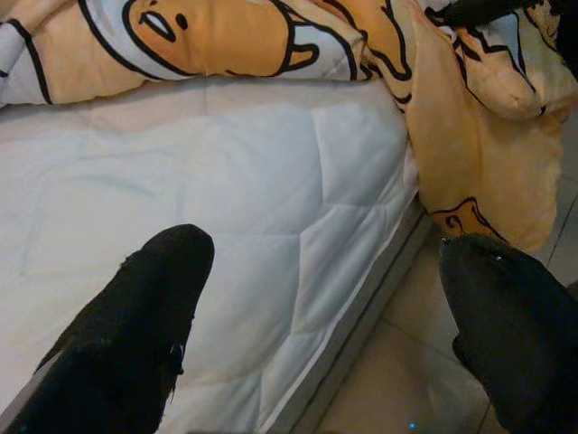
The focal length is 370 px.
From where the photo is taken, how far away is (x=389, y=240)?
1.249 ft

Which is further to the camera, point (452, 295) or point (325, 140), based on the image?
point (325, 140)

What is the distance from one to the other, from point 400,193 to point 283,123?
0.145 m

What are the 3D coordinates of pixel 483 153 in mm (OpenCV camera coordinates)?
(183, -63, 351)

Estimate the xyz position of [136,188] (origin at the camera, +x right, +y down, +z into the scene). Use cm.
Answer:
(-12.2, -2.4, 29.0)

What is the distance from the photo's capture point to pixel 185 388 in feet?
0.821

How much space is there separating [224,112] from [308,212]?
0.366 ft

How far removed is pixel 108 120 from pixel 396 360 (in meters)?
0.746

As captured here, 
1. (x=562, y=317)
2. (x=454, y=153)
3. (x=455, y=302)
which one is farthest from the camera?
(x=454, y=153)

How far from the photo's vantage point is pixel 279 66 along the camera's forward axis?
0.986 ft

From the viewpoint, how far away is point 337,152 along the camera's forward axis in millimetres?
310

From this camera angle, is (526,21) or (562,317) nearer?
(562,317)

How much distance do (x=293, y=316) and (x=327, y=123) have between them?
0.533 feet

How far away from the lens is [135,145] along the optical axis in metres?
0.309

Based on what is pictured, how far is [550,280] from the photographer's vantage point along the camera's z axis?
0.071m

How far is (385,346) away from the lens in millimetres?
830

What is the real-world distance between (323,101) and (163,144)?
0.141m

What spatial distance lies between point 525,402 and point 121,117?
13.60 inches

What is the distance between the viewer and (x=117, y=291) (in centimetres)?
6.7

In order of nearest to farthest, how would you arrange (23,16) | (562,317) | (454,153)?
(562,317)
(23,16)
(454,153)

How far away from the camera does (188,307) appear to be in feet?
0.280

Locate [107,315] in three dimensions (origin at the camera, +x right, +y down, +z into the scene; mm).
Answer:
(-31, 16, 62)
